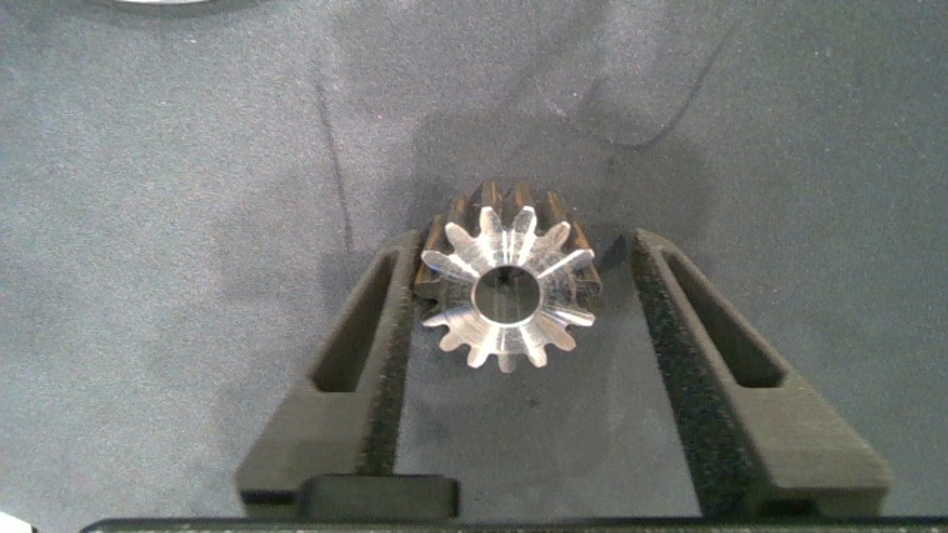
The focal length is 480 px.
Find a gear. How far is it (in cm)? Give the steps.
Position in the image: (508, 279)
Endpoints: (422, 261), (597, 294)
Size in the image = √((597 - 422)² + (294 - 261)²) = 178 px
Actual size ≈ 4.1 cm
Distance = focal length · actual size / size in the image = 480 · 4.1 / 178 = 11.1 cm
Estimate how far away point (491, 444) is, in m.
0.160
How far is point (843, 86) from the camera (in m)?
0.113
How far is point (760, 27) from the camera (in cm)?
10.8
